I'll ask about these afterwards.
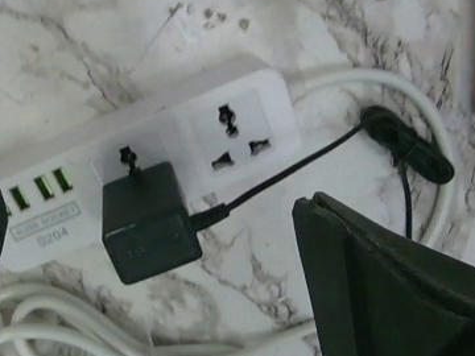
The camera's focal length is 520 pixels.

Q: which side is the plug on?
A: Left
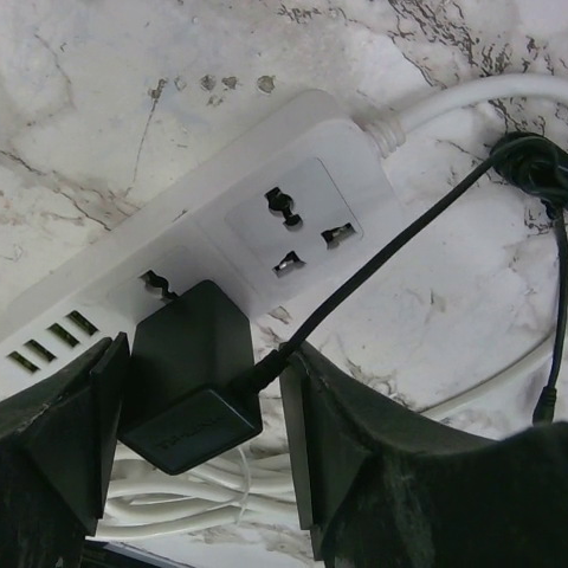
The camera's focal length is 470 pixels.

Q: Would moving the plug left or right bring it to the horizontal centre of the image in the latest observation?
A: Right
